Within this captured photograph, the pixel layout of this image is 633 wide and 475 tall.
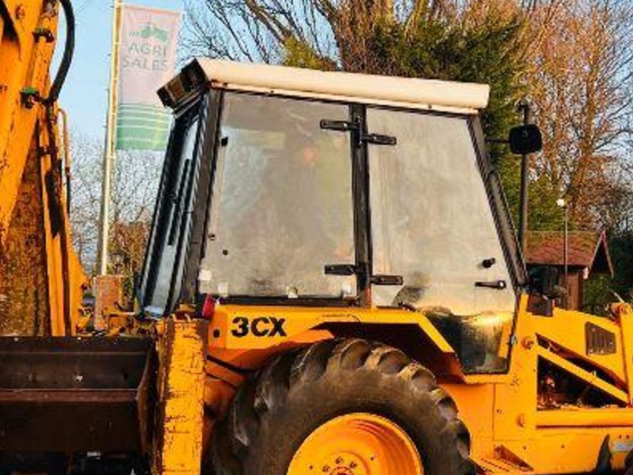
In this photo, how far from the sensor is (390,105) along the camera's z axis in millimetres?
4896

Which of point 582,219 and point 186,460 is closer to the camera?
point 186,460

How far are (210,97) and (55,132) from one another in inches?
37.1

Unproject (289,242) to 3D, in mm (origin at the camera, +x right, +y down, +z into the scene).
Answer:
(-125, 21, 4616)

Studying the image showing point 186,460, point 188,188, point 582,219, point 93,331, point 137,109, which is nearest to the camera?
point 186,460

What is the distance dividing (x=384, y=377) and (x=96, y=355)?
3.99 feet

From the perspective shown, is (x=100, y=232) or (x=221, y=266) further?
(x=100, y=232)

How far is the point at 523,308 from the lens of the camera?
4.96 meters

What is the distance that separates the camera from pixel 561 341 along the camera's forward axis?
526cm

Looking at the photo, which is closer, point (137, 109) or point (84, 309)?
point (84, 309)

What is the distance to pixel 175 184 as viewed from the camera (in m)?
5.31

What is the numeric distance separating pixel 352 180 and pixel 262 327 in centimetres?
88

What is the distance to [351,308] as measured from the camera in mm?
4578

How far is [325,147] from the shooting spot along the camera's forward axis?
4.76m

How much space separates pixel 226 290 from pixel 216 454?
75 cm

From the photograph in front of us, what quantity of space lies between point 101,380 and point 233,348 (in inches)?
22.1

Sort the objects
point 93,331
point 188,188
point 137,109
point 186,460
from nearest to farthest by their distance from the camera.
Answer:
point 186,460, point 188,188, point 93,331, point 137,109

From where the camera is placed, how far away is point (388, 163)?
4.83 metres

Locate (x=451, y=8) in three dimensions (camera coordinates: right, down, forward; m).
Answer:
(2.59, -4.40, 18.78)

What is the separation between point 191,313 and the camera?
14.2 feet

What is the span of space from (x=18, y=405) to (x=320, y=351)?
1.23 meters

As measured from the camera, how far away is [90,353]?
4.20 m

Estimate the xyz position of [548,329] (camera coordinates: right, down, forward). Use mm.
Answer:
(1239, 490, 5218)
